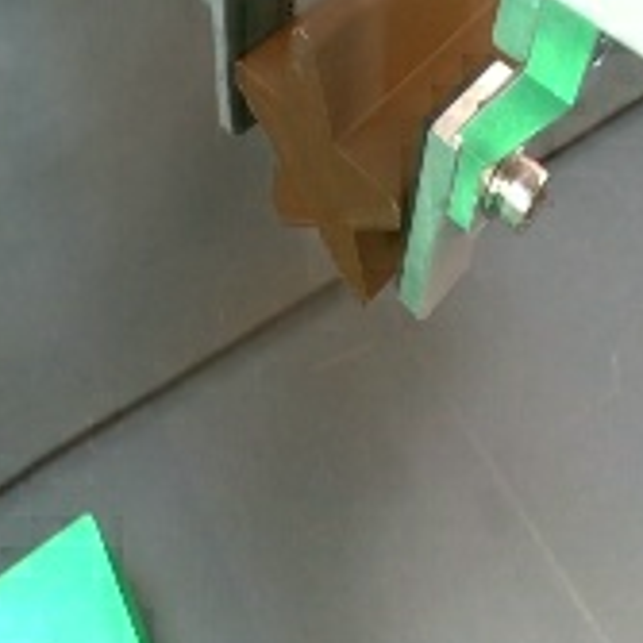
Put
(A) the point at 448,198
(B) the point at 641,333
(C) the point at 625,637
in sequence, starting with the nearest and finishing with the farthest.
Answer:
(A) the point at 448,198
(C) the point at 625,637
(B) the point at 641,333

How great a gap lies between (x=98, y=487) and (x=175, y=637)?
0.06 m

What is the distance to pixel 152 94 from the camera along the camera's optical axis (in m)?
0.24

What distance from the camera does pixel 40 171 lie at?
0.23 meters

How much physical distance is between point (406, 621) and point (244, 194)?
0.15 m

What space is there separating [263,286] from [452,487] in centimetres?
10.4

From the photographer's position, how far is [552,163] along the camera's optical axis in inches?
13.27

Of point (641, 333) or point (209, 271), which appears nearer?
point (209, 271)

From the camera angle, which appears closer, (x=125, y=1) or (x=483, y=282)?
(x=125, y=1)

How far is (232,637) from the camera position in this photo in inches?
8.72

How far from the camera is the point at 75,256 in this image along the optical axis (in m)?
0.24

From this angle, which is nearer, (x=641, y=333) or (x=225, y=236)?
(x=225, y=236)

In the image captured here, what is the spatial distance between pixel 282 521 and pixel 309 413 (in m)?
0.04

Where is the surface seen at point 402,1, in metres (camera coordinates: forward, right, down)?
(0.135, 0.018, -0.054)

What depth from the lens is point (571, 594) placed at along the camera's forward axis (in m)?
0.23

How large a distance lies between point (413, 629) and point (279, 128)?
0.15 m

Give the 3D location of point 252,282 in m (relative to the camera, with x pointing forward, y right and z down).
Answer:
(0.270, -0.031, -0.013)

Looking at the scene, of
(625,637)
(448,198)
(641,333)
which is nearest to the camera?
(448,198)

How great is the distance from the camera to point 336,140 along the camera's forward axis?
131mm

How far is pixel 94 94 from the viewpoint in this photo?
0.768 ft

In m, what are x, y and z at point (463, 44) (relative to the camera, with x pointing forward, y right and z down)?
(0.145, 0.034, -0.050)

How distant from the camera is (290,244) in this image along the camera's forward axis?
0.28 metres

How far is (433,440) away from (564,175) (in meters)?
0.15
